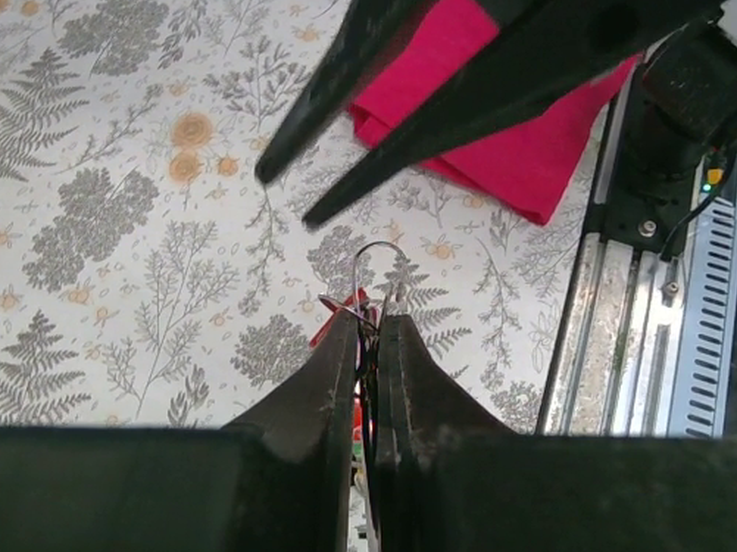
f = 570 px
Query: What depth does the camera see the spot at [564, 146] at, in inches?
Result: Roughly 19.9 inches from the viewpoint.
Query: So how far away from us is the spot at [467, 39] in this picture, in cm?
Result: The depth is 54.8 centimeters.
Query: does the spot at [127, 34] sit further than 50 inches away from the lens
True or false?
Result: false
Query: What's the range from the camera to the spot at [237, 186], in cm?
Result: It's about 51.3 centimeters away.
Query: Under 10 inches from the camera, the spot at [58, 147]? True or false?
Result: false
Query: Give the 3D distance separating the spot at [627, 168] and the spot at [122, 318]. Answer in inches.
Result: approx 17.8 inches
